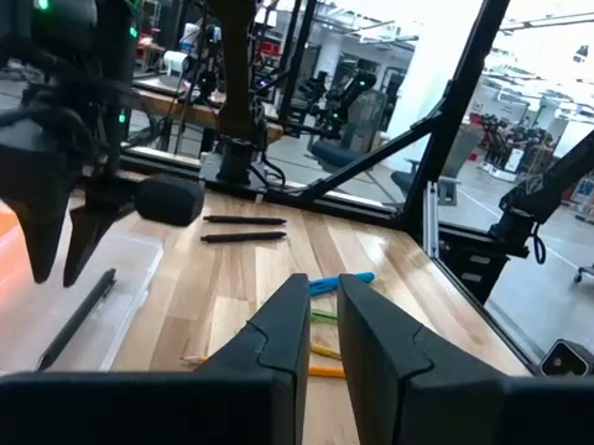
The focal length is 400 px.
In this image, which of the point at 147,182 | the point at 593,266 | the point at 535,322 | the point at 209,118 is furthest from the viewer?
the point at 593,266

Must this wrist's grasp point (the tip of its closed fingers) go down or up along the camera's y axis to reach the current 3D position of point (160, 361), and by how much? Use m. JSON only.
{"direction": "down", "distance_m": 0.092}

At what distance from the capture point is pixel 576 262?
3816 mm

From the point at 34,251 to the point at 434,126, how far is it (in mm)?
663

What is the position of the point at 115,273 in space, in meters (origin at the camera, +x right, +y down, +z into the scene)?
(-0.186, 0.053, 0.407)

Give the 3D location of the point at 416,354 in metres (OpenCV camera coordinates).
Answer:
(0.019, 0.021, 0.064)

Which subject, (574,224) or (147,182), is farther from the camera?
(574,224)

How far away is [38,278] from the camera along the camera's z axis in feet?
0.996

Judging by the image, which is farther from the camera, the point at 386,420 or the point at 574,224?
the point at 574,224

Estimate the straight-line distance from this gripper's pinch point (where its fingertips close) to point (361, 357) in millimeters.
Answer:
30

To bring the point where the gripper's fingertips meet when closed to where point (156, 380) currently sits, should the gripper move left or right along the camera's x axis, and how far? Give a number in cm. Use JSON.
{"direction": "left", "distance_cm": 2.1}

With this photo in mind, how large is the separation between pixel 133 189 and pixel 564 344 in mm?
448

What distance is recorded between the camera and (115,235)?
41.8 cm

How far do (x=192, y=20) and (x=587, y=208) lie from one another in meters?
4.509

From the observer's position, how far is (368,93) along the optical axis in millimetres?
1825

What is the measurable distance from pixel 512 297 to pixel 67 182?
3.336 m

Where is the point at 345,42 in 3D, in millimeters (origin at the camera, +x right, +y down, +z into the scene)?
(563, -2079, 4640)

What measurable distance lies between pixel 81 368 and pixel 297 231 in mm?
417

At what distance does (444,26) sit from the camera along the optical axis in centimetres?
433.5

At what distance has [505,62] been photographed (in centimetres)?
465.2

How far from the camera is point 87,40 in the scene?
0.240m

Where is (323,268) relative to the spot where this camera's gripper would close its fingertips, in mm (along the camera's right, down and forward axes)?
(28, 45, 450)

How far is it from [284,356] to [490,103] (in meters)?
5.427

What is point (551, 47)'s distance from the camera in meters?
4.435

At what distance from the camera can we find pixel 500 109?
15.548 ft

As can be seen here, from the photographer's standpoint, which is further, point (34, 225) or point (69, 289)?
point (69, 289)

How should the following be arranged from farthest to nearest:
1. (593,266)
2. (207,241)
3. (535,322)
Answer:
1. (593,266)
2. (535,322)
3. (207,241)
